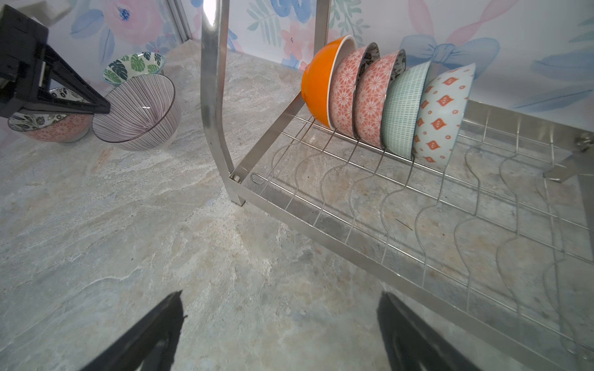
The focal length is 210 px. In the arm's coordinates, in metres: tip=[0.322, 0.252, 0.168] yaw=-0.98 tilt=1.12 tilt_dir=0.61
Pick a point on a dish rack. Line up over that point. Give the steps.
Dish rack: pixel (475, 236)
Going straight down, the gripper lands at: (285, 332)
Offset right in the picture ≈ 0.244 m
Offset up in the picture ≈ 0.091 m
Picture right, in the arm's axes = (cos(yaw), sin(yaw)) = (cos(-0.98), sin(-0.98)) = (0.557, -0.830)
Picture up, in the arm's axes = (-sin(yaw), cos(yaw)) = (0.830, 0.557)
Move = offset right × picture right + offset up × picture up = 0.244 × (0.557, -0.830) + 0.091 × (0.830, 0.557) = (0.211, -0.152) m
Target = tip + move = (0.322, 0.252) + (0.211, -0.152) = (0.533, 0.100) m
Length of the move = √(0.211² + (-0.152)²) = 0.260 m
Lined up before moving (within 0.02 m)? 0.260 ≥ 0.02, so no
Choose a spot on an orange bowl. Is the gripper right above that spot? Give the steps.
Orange bowl: pixel (318, 72)
Going straight down, the gripper lands at: (285, 332)
Offset right in the picture ≈ 0.053 m
Offset up in the picture ≈ 0.256 m
Picture right, in the arm's axes = (cos(yaw), sin(yaw)) = (cos(-0.98), sin(-0.98)) = (0.557, -0.830)
Picture up, in the arm's axes = (-sin(yaw), cos(yaw)) = (0.830, 0.557)
Move = offset right × picture right + offset up × picture up = 0.053 × (0.557, -0.830) + 0.256 × (0.830, 0.557) = (0.242, 0.099) m
Target = tip + move = (0.322, 0.252) + (0.242, 0.099) = (0.564, 0.351) m
Length of the move = √(0.242² + 0.099²) = 0.261 m
Lined up (within 0.02 m)? 0.261 ≥ 0.02, so no
